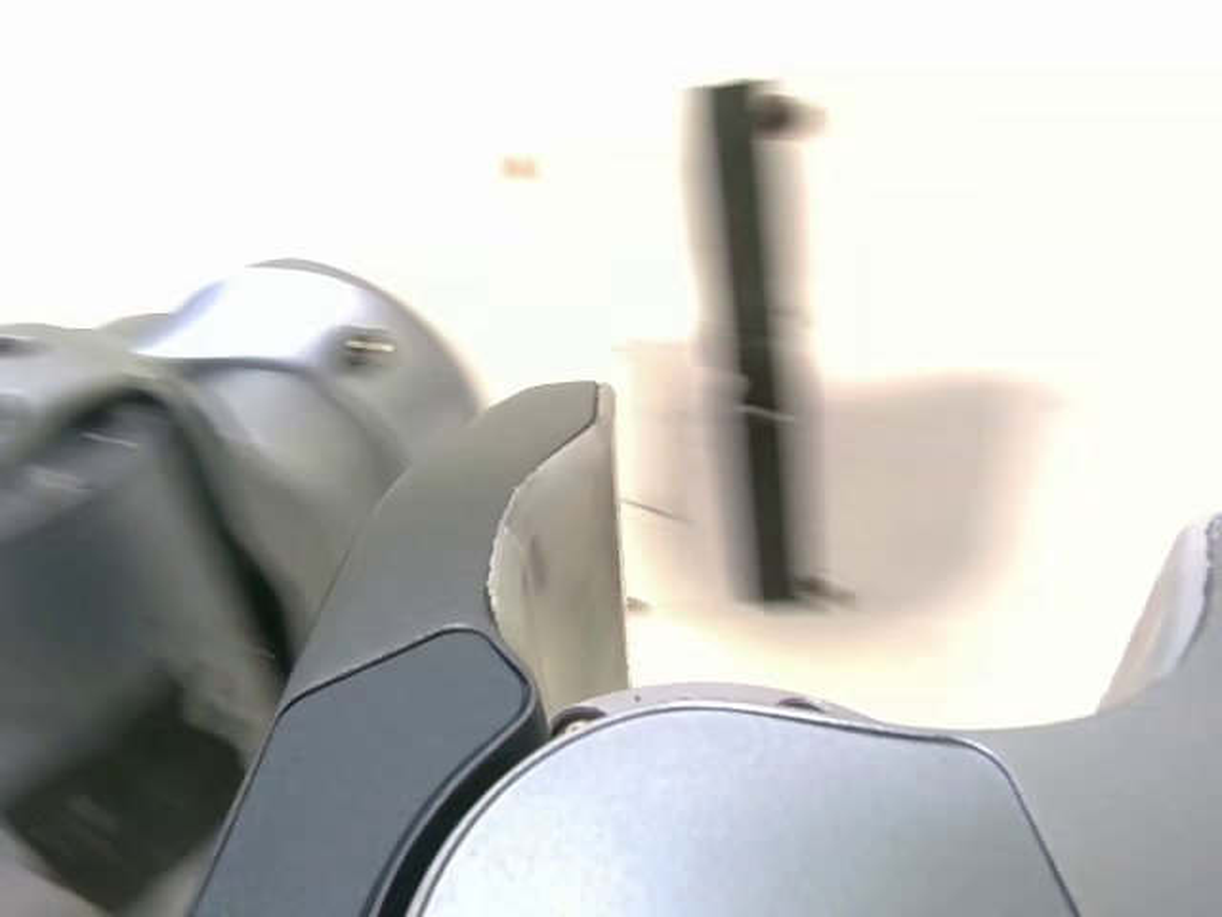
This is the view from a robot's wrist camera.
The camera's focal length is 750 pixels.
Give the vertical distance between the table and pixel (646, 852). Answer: Relative to the table, the height of pixel (646, 852) is 6.0 inches.
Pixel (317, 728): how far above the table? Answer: Measured up from the table, pixel (317, 728) is at 5.6 inches.
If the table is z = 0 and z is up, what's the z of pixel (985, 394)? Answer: Measured up from the table, pixel (985, 394) is at 0.0 inches.
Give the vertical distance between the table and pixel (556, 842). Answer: Measured up from the table, pixel (556, 842) is at 6.0 inches.
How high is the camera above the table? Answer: The camera is 7.2 inches above the table.
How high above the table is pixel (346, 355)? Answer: Pixel (346, 355) is 0.6 inches above the table.
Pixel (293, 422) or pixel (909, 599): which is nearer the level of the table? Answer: Of pixel (293, 422) and pixel (909, 599), pixel (909, 599) is lower.
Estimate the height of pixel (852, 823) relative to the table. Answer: Relative to the table, the height of pixel (852, 823) is 5.8 inches.
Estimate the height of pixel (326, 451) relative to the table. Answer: Measured up from the table, pixel (326, 451) is at 1.5 inches.
